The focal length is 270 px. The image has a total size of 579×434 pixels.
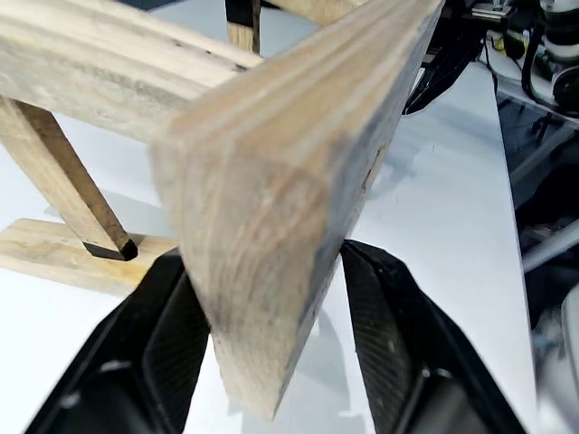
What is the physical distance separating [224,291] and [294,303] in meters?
0.017

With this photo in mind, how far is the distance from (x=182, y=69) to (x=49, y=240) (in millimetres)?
212

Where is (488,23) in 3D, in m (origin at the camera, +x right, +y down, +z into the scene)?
(0.151, -0.160, 0.207)

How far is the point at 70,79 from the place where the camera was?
0.072 meters

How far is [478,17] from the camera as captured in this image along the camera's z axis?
0.203 m

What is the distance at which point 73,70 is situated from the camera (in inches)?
2.73

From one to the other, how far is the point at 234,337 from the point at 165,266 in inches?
1.10

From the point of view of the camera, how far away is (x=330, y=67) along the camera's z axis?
0.231 feet

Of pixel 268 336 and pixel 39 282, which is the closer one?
pixel 268 336

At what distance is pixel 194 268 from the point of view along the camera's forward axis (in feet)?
0.208

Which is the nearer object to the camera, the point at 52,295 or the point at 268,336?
the point at 268,336

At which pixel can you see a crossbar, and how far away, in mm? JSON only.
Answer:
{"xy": [64, 171], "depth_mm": 121}

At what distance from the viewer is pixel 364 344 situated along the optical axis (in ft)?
0.246

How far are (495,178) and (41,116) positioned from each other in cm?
50.5

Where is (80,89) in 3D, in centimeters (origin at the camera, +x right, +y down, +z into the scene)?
(-5.6, -3.8, 7.3)

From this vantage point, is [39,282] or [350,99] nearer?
[350,99]

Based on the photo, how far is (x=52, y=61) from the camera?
0.228ft

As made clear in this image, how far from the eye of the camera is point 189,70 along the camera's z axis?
0.221 ft
